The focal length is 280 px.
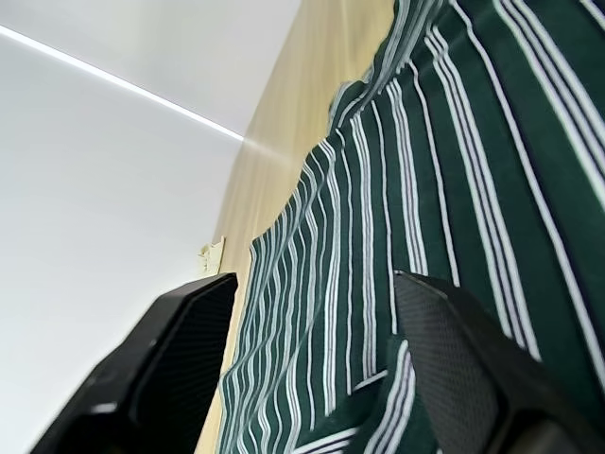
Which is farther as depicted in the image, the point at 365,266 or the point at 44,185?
the point at 44,185

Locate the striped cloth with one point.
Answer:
[416,189]

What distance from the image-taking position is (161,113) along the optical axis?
0.847 metres

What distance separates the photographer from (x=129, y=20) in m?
0.663

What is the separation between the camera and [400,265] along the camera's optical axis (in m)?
0.145

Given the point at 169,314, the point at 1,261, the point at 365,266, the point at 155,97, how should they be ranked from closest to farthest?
the point at 169,314 < the point at 365,266 < the point at 1,261 < the point at 155,97

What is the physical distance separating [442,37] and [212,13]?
26.80 inches

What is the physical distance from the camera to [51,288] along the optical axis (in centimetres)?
59.1

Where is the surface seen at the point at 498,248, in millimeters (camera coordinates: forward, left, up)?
(106, -71, -1)

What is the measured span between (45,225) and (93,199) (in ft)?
0.365

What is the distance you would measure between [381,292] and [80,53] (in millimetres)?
1007

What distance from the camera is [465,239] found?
11.8 cm

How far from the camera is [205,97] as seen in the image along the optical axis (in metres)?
0.834

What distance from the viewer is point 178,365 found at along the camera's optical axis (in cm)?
6.2

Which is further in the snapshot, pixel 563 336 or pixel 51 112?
pixel 51 112

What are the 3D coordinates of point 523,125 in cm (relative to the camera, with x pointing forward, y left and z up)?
(11.0, -8.4, 4.6)

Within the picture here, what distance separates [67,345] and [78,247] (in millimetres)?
212

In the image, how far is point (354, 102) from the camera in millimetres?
242
